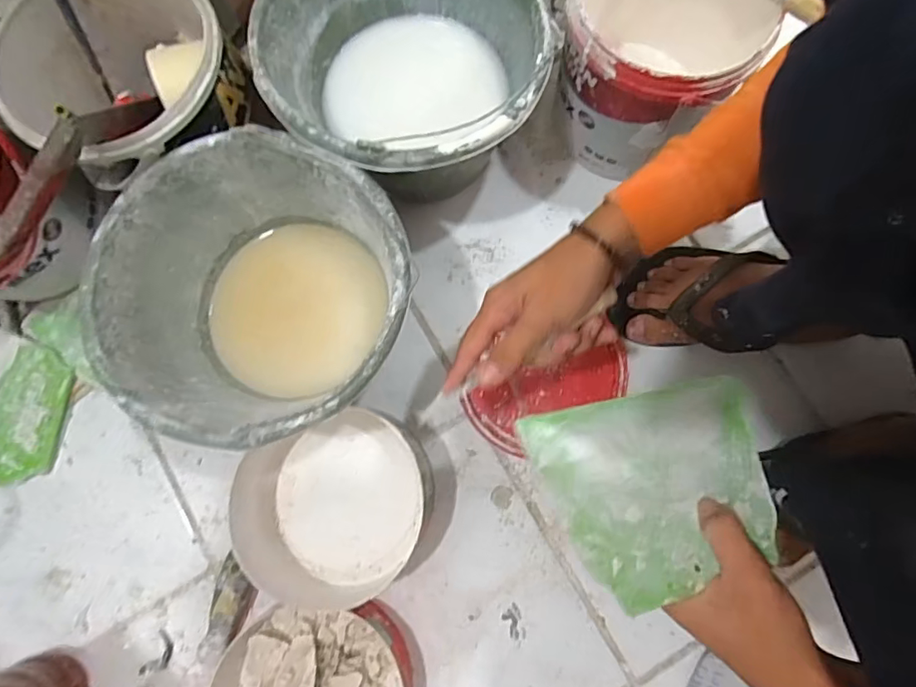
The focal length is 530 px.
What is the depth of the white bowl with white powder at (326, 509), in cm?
51.3
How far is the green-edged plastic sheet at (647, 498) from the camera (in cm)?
34.9
